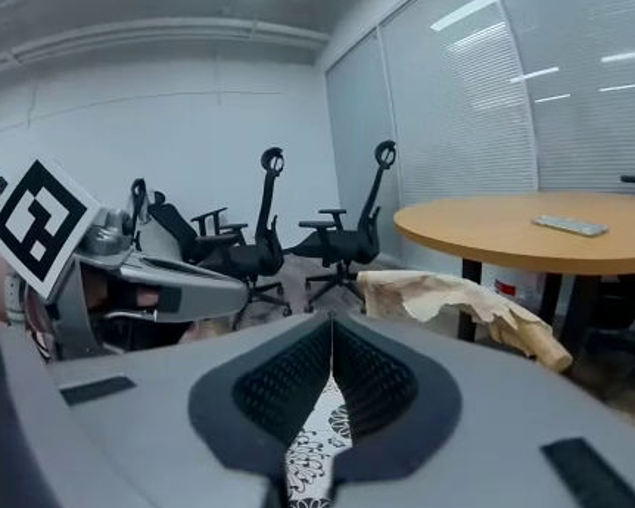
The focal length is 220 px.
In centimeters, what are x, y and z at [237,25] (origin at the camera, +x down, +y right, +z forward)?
(-224.5, -89.4, 145.7)

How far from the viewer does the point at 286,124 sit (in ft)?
7.260

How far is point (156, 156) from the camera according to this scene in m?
1.818

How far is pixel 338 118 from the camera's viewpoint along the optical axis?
87.35 inches

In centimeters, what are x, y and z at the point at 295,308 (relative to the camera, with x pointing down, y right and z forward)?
(40.2, -16.3, 165.4)

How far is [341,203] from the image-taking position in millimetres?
2642

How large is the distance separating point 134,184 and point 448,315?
8.181 feet

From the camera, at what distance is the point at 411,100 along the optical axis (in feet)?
4.384

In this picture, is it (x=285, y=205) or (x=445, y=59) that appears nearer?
(x=445, y=59)

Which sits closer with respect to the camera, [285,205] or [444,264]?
[444,264]

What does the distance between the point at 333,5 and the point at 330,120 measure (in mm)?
1489

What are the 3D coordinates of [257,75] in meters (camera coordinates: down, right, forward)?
(-1.946, -0.731, 1.941)

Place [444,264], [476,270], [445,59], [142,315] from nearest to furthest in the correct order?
[142,315], [476,270], [445,59], [444,264]

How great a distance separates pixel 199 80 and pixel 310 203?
186.6cm

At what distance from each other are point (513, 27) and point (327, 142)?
7.062ft

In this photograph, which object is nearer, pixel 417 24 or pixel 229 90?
pixel 417 24

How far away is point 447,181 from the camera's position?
1.334 meters

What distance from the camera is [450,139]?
47.16 inches

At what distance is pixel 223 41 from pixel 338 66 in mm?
1381

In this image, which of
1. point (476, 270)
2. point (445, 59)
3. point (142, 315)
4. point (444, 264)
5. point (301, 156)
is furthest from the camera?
point (301, 156)

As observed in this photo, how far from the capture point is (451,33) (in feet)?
2.732

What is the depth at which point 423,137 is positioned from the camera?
1377 millimetres

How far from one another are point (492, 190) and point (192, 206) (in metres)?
2.549
